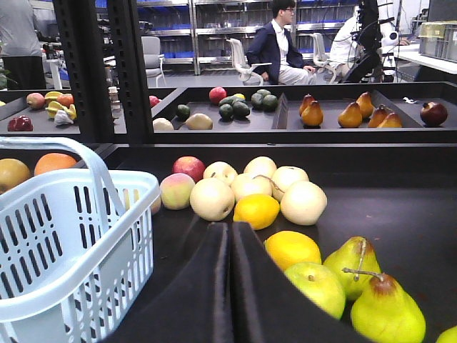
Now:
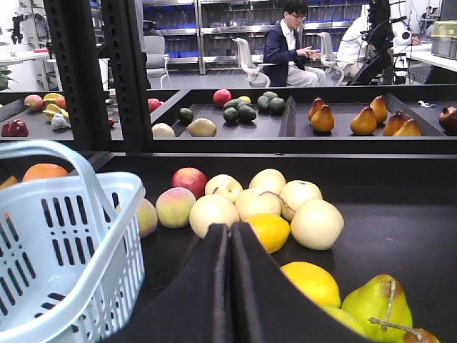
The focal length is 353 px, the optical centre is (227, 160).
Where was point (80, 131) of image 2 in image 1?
[86, 125]
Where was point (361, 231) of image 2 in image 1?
[344, 210]
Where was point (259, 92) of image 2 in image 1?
[253, 90]
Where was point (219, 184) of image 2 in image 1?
[216, 169]
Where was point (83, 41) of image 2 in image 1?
[89, 40]
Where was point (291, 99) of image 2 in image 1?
[283, 96]
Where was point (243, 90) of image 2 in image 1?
[237, 88]
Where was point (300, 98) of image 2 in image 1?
[292, 95]
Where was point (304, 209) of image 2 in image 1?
[292, 189]
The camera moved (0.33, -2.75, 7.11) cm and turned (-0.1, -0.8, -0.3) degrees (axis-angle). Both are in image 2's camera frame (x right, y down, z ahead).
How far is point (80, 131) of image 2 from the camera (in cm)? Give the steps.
Match in image 1: (86, 125)
Lens distortion: small
Without the rotation = (86, 125) rotated by (0.1, 0.8, 0.3) degrees = (92, 124)
Shift in x = 92 - 80 = 12 px
Pixels from centre = 92 - 227 = -135 px
Depth = (focal length · move right - pixels from centre · move ahead) / shift = (353 · 0.33 - (-135) · 7.11) / 12 = (116.49 - (-959.85)) / 12 = 1076.34 / 12 = 89.7 cm
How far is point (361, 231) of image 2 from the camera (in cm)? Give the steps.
Match in image 1: (344, 210)
Lens distortion: small
Without the rotation = (344, 210) rotated by (0.1, 0.8, 0.3) degrees = (349, 210)
Shift in y = 210 - 231 = -21 px
Pixels from centre = 210 - 160 = 50 px
Depth = (focal length · move down - pixels from centre · move ahead) / shift = (353 · (-2.75) - 50 · 7.11) / (-21) = (-970.75 - 355.5) / (-21) = -1326.25 / (-21) = 63.2 cm
